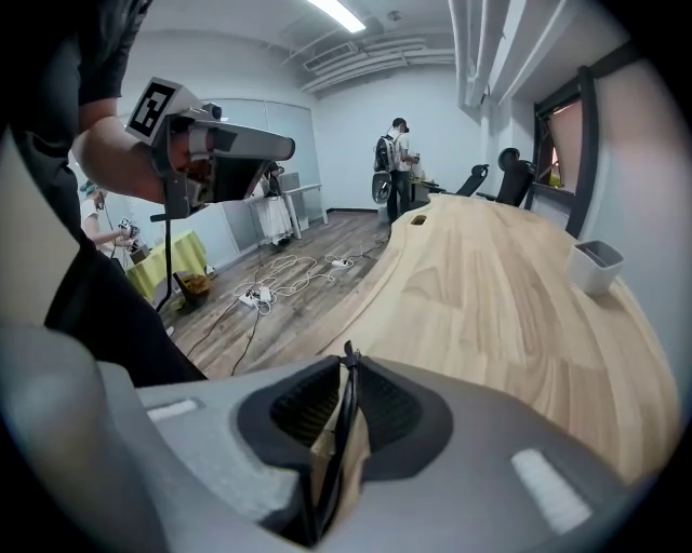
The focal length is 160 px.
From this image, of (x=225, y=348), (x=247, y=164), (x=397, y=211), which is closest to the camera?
(x=247, y=164)

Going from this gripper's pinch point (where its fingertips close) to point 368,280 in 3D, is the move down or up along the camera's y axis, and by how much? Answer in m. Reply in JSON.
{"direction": "up", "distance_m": 0.048}

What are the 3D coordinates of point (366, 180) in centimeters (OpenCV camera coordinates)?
(35.0, -192.4, 296.9)

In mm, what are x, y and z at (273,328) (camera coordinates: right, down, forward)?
(-569, 394, 1132)

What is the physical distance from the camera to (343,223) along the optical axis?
3.03 metres

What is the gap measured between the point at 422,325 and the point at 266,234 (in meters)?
2.45

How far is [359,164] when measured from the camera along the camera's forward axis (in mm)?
2829

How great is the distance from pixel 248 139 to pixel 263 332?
1.26 m

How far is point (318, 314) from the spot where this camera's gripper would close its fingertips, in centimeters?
116.2

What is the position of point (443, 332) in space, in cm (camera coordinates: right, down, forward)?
(10.0, 5.8, 15.1)

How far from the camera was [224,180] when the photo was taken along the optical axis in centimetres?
15.2

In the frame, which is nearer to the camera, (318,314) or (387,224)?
(318,314)

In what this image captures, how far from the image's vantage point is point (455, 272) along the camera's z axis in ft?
0.76

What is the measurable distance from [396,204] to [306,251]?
1663 millimetres

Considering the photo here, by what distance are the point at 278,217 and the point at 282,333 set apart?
65.61 inches

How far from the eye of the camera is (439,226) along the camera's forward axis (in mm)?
406

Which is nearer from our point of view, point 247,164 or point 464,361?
point 464,361

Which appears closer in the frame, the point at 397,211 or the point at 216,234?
the point at 216,234

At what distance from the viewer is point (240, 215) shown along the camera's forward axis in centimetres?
207.2

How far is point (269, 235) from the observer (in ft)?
7.05

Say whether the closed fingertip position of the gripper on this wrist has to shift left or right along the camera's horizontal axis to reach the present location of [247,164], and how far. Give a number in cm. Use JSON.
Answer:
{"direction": "left", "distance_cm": 10.8}

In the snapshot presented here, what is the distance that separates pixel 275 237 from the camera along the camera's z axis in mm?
2161

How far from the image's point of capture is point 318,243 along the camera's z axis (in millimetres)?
2321

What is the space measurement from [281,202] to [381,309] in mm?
2348

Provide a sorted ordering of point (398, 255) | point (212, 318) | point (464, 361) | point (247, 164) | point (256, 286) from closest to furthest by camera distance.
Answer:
1. point (464, 361)
2. point (247, 164)
3. point (398, 255)
4. point (212, 318)
5. point (256, 286)

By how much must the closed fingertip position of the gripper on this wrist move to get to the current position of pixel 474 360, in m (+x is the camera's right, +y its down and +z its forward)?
(0.124, 0.025, 0.013)

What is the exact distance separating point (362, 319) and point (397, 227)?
1.067ft
